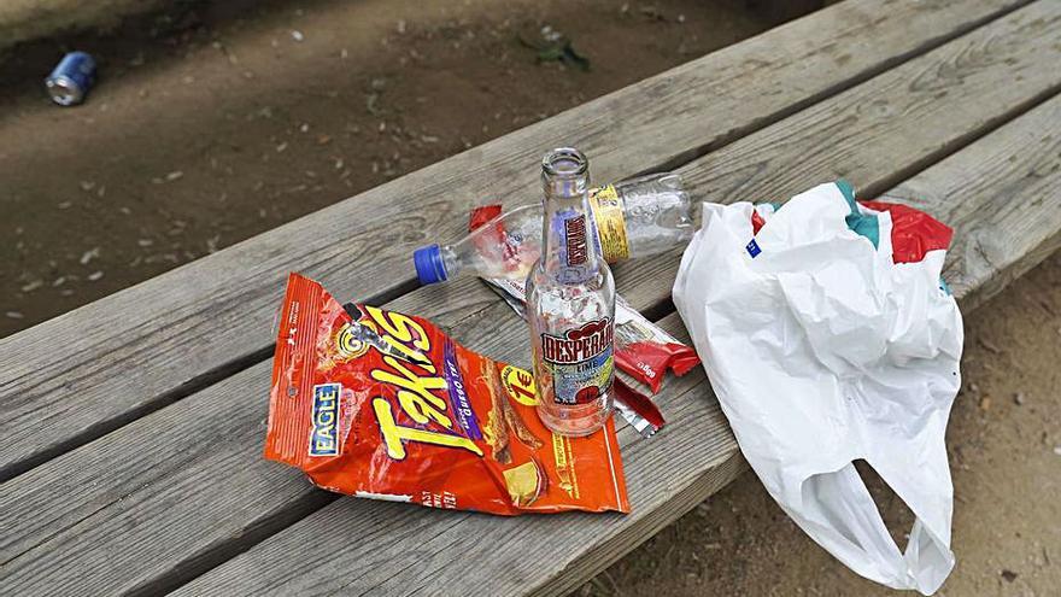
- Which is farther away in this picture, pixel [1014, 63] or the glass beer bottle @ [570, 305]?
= pixel [1014, 63]
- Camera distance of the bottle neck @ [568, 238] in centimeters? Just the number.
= 64.8
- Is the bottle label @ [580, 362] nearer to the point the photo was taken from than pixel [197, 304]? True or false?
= True.
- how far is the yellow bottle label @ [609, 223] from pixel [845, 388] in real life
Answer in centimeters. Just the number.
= 22.1
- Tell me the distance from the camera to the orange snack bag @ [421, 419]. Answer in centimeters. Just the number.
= 68.0
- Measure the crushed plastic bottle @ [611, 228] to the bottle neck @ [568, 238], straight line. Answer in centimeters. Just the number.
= 20.6
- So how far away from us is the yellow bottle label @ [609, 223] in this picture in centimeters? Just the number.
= 84.7
